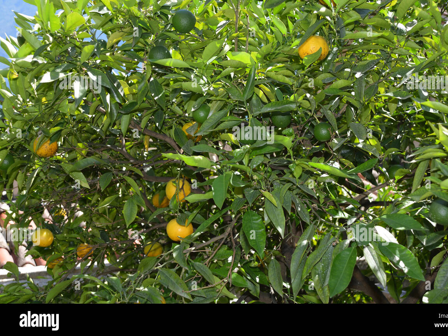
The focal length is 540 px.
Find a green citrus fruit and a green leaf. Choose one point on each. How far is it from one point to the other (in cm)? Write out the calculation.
Green citrus fruit: pixel (442, 213), depth ≈ 110.3 cm
Green leaf: pixel (342, 270), depth ≈ 101.1 cm
Gap in the image plane ≈ 23.9 cm
Depth gap = 110.3 - 101.1 = 9.2 cm
Straight-line distance = √(gap in the image plane² + depth gap²) = √(23.9² + 9.2²) = 25.6 cm
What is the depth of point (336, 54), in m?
1.320
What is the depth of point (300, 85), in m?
1.309
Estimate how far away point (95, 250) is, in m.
1.788
